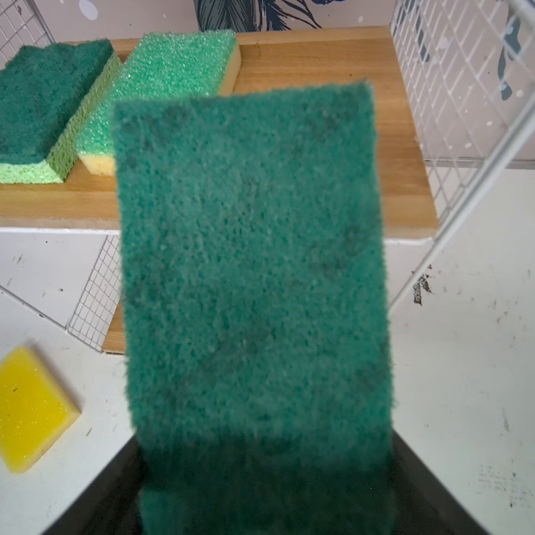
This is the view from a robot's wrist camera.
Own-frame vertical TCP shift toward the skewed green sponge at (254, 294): Up.
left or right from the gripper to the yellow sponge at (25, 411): Left.
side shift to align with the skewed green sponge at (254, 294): Left 0.2 cm.
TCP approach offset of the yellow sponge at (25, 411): 16.6 cm.
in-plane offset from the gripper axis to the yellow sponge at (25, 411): Left 26.1 cm; down 19.6 cm.
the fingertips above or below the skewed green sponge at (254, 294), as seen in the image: Below.
